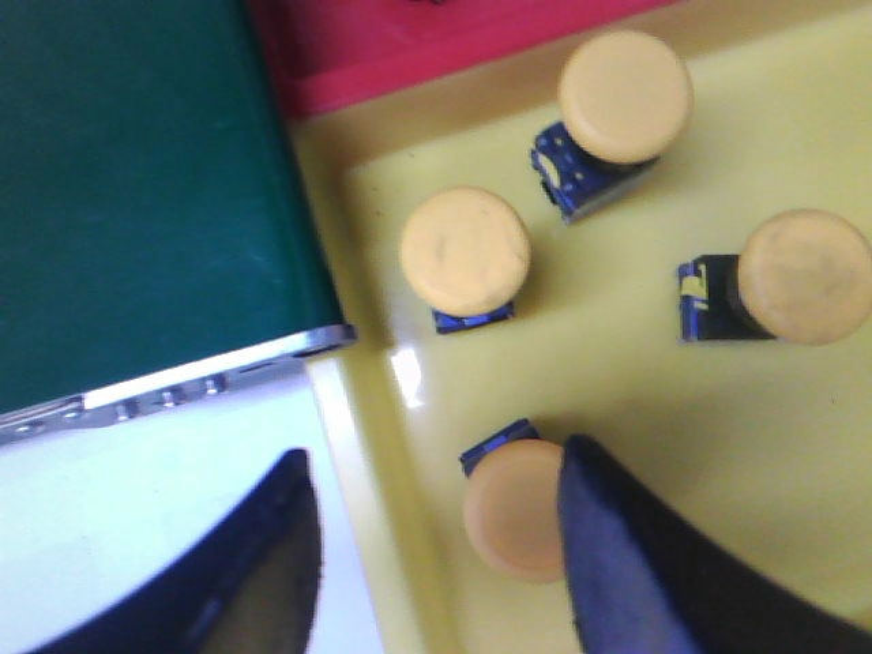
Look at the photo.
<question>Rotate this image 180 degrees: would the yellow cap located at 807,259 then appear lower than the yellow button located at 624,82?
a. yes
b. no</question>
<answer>b</answer>
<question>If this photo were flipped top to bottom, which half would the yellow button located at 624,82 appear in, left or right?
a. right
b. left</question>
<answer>a</answer>
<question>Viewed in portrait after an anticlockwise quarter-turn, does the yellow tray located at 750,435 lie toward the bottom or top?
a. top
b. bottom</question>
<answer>a</answer>
